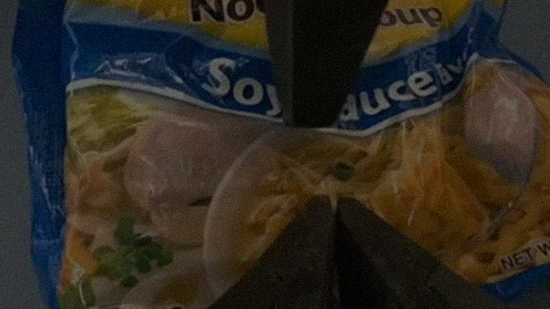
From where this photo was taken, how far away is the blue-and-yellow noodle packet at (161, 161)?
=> The depth is 0.108 meters.
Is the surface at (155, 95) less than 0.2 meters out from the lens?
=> yes
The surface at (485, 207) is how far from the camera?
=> The camera is 0.121 meters from the surface at (485, 207).
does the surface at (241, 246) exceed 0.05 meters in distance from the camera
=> yes
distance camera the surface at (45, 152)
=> That's 0.124 meters.
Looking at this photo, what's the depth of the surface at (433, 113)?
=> Roughly 0.121 meters.
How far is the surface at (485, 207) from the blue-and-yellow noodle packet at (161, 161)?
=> The distance is about 0.078 meters.
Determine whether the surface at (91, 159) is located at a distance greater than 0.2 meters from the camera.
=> no
